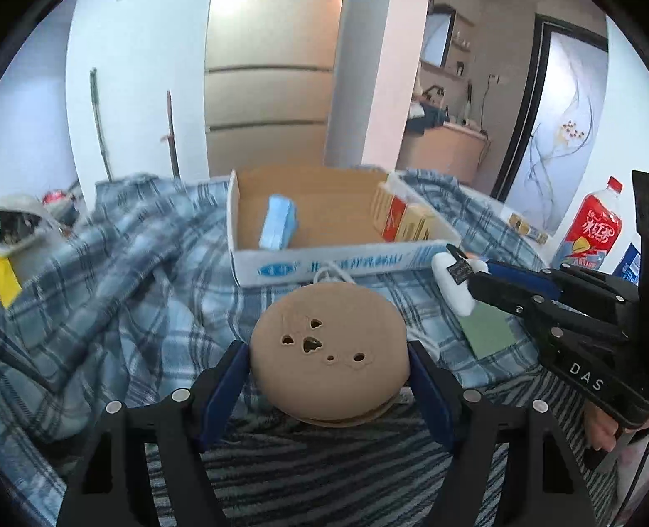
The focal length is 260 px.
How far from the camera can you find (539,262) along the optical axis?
279 millimetres

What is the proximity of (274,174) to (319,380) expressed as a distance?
0.999 ft

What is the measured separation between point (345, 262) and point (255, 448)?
0.167 metres

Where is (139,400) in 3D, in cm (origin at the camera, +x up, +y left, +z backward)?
(-8.3, 11.6, -11.1)

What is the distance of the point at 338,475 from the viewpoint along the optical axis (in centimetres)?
9.3

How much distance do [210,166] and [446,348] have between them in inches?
41.86

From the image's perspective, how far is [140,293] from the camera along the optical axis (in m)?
0.188

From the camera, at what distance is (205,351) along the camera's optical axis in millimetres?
152

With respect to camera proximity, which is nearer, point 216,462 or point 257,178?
point 216,462

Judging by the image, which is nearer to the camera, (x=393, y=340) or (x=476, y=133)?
(x=393, y=340)

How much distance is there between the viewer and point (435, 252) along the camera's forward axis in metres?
0.257

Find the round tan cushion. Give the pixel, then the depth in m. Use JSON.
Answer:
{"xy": [329, 353], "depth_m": 0.106}

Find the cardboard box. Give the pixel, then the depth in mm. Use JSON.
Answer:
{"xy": [324, 258], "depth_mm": 216}

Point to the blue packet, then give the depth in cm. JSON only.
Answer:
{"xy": [279, 222], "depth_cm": 19.2}

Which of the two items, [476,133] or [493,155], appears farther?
[493,155]

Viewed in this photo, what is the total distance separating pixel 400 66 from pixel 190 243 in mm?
1319

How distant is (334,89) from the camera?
4.486ft

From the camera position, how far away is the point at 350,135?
1.340 metres

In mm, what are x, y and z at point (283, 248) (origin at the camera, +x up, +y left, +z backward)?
(12, 33, -202)

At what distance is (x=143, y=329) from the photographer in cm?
17.1
